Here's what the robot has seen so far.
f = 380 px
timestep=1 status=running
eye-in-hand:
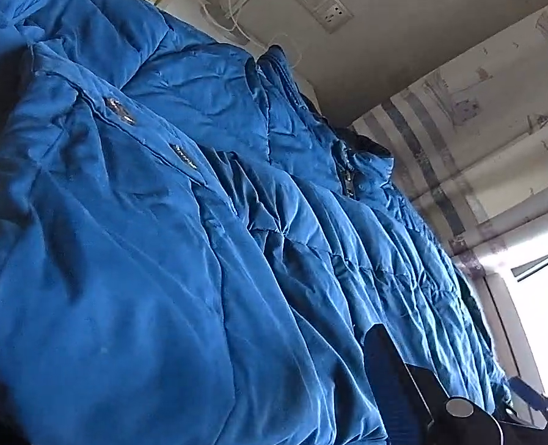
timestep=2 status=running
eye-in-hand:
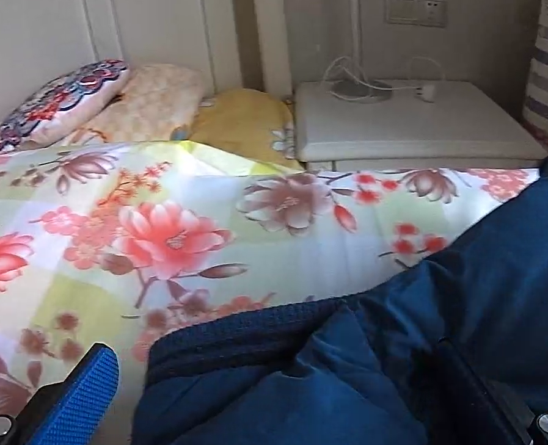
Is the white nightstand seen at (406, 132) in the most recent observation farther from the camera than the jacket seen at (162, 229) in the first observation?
Yes
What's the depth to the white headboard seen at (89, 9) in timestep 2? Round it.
81cm
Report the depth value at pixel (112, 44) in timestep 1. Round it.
18cm
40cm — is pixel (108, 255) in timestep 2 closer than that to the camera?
Yes
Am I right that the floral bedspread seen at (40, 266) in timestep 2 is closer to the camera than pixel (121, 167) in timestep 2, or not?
Yes
